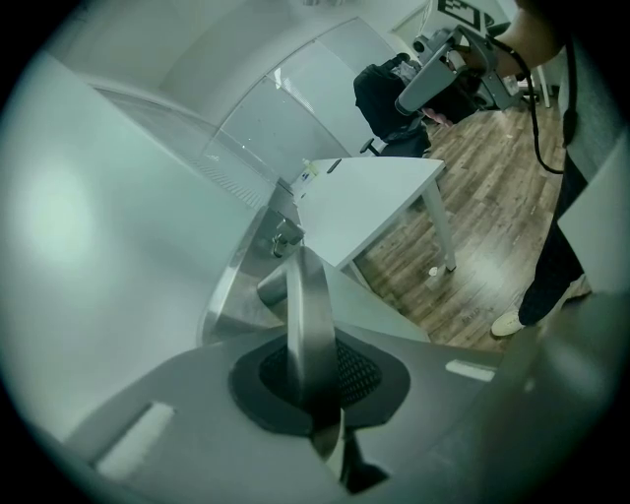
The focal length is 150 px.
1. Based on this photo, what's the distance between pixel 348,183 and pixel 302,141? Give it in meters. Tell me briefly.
Just about 1.87 m.
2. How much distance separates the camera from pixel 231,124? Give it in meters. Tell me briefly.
1.69 m from the camera.
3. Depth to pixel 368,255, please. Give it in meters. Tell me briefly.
It's 1.30 m away.
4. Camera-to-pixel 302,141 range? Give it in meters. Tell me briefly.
I'd estimate 2.00 m.
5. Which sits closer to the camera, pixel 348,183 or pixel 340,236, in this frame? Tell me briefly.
Closer: pixel 340,236
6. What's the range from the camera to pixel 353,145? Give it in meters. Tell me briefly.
Its depth is about 2.11 m.
